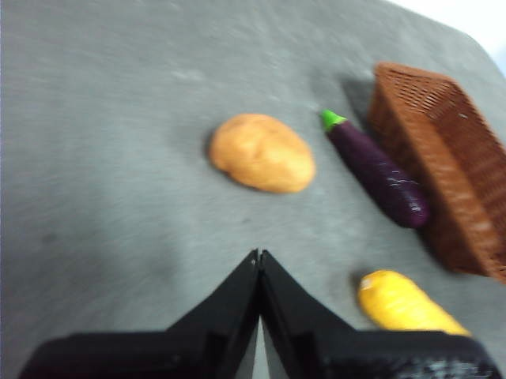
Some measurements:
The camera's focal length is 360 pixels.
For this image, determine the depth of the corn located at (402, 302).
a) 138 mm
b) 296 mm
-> b
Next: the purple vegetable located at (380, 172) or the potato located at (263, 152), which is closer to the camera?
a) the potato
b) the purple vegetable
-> a
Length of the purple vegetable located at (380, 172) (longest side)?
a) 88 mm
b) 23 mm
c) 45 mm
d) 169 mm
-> d
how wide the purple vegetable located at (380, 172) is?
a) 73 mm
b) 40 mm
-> b
